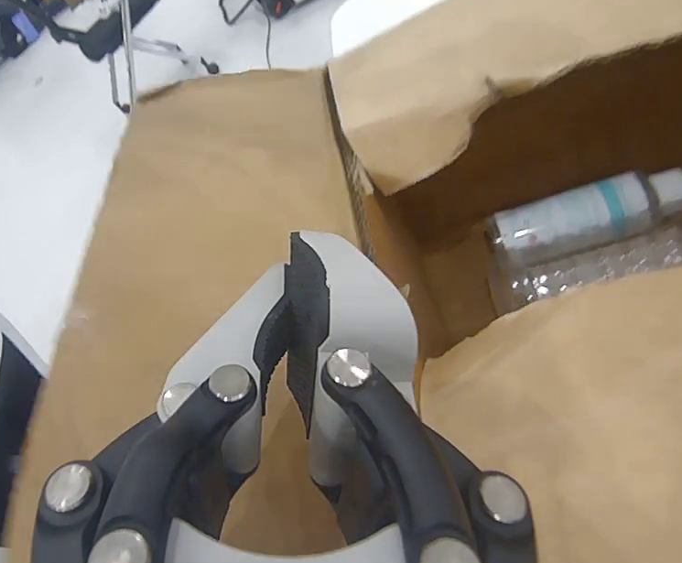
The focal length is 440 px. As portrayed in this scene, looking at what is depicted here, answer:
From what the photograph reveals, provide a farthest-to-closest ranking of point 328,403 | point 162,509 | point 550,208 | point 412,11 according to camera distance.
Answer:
point 412,11 → point 550,208 → point 328,403 → point 162,509

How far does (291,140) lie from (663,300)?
0.549 ft

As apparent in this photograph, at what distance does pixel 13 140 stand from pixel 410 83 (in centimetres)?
366.1

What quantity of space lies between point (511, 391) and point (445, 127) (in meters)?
0.122

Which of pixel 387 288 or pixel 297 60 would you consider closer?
pixel 387 288

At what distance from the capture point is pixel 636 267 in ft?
0.817

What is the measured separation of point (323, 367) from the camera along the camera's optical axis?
8.6 centimetres

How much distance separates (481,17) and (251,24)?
2.271m

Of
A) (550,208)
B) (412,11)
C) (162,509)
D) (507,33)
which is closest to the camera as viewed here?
(162,509)

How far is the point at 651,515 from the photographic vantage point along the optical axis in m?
0.107

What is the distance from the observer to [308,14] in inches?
76.07

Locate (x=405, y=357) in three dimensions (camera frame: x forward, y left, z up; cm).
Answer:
(9.6, -1.3, -1.6)

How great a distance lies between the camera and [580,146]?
294mm

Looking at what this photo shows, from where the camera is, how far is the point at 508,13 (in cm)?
21.2

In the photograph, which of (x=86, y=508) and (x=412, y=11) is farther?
(x=412, y=11)

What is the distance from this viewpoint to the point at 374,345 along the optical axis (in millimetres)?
95

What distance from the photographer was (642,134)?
0.295m

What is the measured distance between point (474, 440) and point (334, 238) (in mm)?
77

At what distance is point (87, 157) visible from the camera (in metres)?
2.240

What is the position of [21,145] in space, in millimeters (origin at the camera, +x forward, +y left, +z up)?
(2746, 2203, 936)

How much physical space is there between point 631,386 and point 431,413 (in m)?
0.058

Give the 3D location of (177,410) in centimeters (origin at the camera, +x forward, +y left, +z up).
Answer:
(7.9, 3.1, -2.4)

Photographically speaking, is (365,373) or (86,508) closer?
(86,508)
